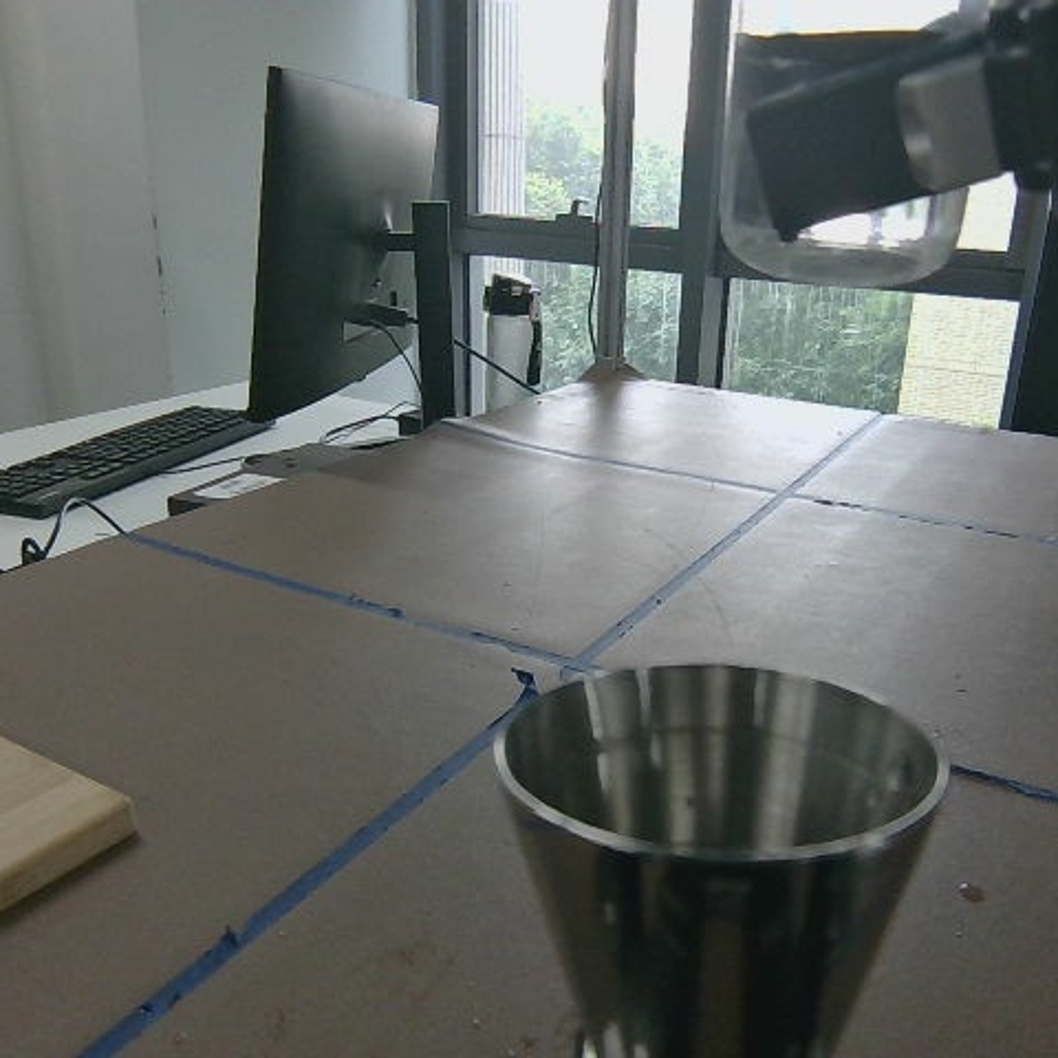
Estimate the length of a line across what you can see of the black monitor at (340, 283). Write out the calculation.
Real size ≈ 31.3 cm
Opposite edges: (334, 391), (353, 85)
Size in pixels = √((353 − 334)² + (391 − 85)²) = 307 px
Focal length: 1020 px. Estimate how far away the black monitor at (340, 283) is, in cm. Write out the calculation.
Depth = focal length × real size / size in pixels = 1020 × 31.3 / 307 = 104.0 cm
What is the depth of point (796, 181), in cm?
17.1
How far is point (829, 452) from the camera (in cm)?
110.8
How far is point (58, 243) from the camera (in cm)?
231.1
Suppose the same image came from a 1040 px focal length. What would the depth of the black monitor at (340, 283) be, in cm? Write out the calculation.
Depth = focal length × real size / size in pixels = 1040 × 31.3 / 307 = 106.0 cm
